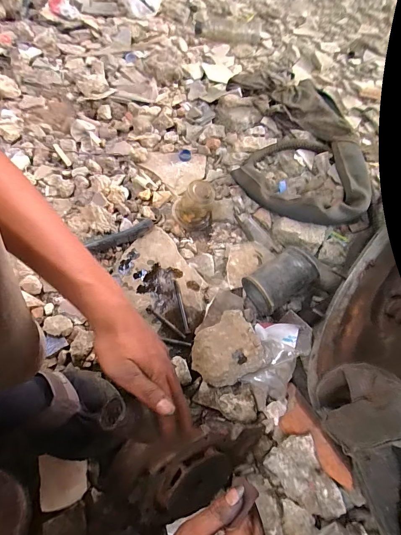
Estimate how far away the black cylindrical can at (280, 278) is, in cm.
57.0
